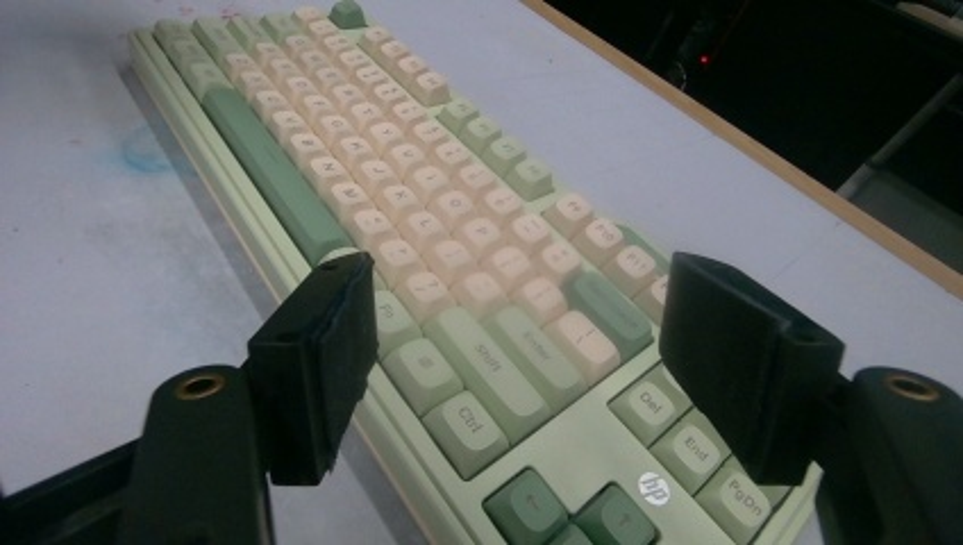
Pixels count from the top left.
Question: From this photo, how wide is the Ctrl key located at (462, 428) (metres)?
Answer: 0.016m.

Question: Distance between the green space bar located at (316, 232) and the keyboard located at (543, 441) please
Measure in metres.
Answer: 0.110m.

